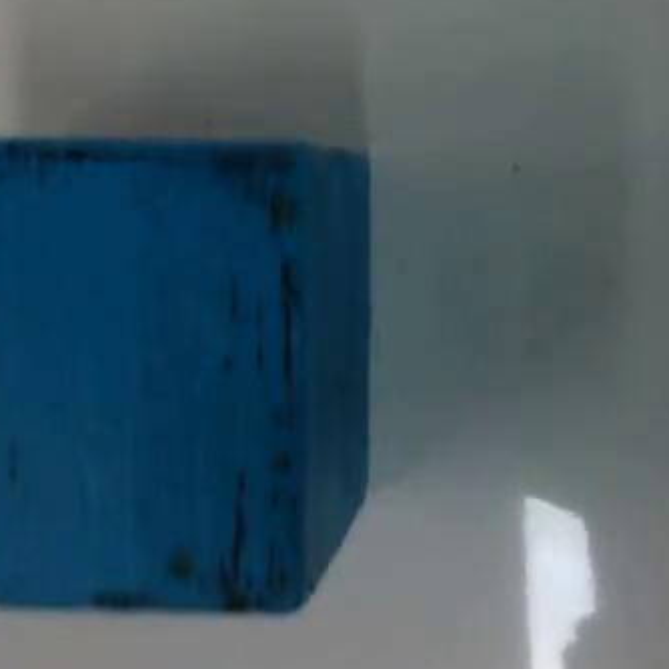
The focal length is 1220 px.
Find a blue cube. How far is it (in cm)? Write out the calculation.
Location: (111, 373)
Edge pixels: (105, 607), (113, 140)
Size in the image = √((113 - 105)² + (607 - 140)²) = 467 px
Real size ≈ 5.3 cm
Distance from the camera = focal length × real size / size in the image = 1220 × 5.3 / 467 = 13.8 cm
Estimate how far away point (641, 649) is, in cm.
18.8
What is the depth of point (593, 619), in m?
0.188
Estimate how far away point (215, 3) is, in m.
0.189
